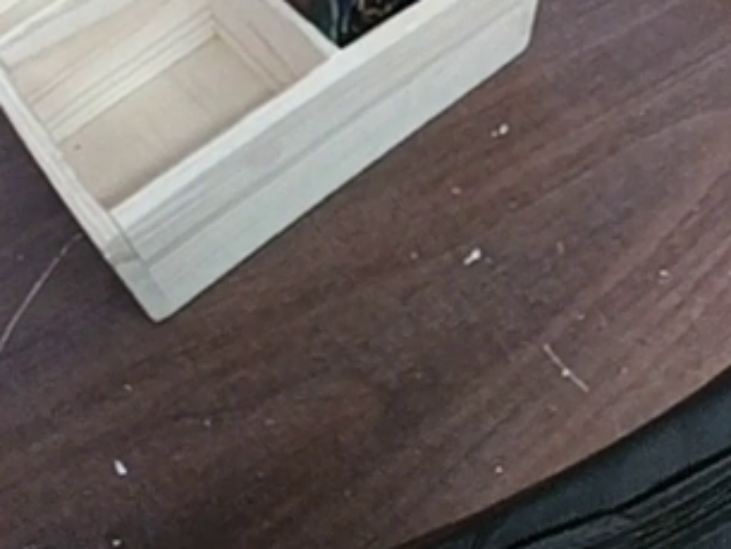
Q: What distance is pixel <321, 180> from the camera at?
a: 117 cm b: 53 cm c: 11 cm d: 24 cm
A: d
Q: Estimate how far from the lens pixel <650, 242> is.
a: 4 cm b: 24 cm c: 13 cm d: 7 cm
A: b
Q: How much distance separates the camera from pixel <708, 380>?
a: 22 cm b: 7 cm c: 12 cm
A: a
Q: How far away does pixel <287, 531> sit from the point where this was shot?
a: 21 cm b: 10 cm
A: a
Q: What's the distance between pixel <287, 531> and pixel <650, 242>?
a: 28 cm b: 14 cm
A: b
